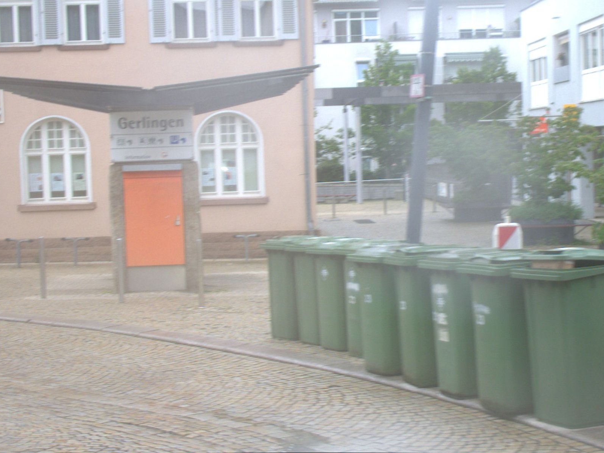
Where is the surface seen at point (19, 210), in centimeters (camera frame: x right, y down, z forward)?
(-653, -37, 2998)

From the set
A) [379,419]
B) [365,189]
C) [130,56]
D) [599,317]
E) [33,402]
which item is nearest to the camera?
[599,317]

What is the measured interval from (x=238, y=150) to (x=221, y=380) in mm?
19090

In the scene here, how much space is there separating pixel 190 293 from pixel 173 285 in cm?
30

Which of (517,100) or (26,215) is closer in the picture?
(26,215)

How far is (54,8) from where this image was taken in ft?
97.0

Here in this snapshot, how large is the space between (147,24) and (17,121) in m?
3.72

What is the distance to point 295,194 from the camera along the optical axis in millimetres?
30354

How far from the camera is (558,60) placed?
46033 millimetres

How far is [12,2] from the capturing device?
29.9m

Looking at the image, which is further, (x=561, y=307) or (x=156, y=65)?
(x=156, y=65)

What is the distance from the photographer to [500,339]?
857 cm

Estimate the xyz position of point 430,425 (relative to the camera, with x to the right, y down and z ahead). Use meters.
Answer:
(0.89, 1.38, 9.00)

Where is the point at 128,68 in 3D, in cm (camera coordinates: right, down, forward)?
(-400, -363, 2994)

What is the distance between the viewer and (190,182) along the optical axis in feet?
65.7

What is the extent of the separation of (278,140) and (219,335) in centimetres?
1600

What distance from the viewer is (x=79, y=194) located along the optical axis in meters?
30.3

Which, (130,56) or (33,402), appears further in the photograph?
(130,56)

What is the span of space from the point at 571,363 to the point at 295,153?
73.9 ft

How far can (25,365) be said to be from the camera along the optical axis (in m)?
13.5

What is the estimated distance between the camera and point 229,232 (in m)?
30.3

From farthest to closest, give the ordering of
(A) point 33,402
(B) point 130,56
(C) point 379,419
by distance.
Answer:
(B) point 130,56 > (A) point 33,402 > (C) point 379,419

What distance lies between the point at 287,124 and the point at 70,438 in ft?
69.3
